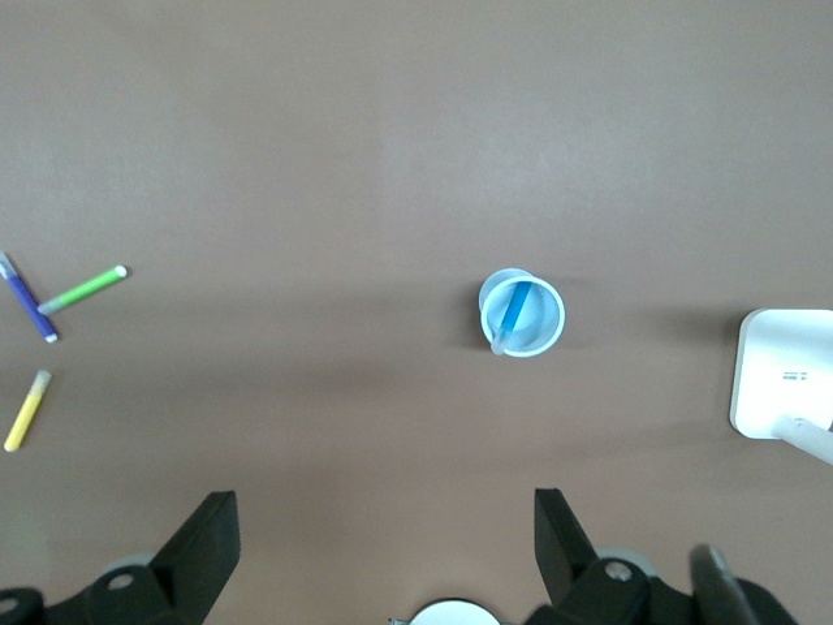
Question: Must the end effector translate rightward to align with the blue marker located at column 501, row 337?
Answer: Yep

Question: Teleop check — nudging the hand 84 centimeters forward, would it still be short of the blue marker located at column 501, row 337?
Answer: Nope

